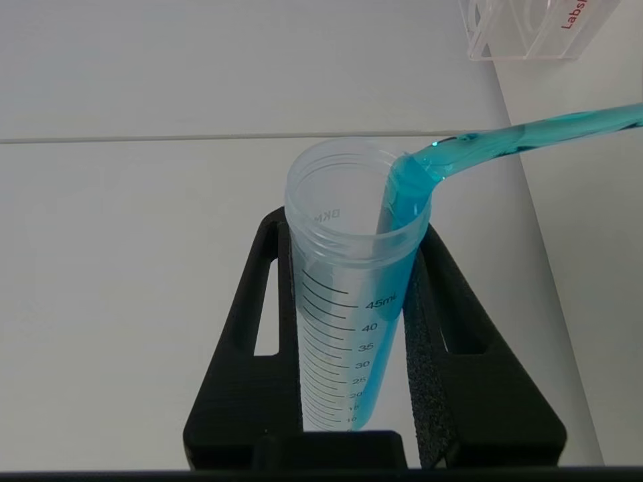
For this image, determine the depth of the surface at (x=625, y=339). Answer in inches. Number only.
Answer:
11.1
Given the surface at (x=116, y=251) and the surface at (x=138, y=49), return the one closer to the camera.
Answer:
surface at (x=116, y=251)
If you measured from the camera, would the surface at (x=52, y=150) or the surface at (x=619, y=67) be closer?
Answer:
surface at (x=619, y=67)
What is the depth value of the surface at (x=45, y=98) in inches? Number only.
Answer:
15.8
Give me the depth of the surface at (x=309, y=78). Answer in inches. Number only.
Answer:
16.9
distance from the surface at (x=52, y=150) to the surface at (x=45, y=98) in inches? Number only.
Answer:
2.4
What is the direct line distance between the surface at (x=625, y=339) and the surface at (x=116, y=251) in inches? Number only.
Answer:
14.7
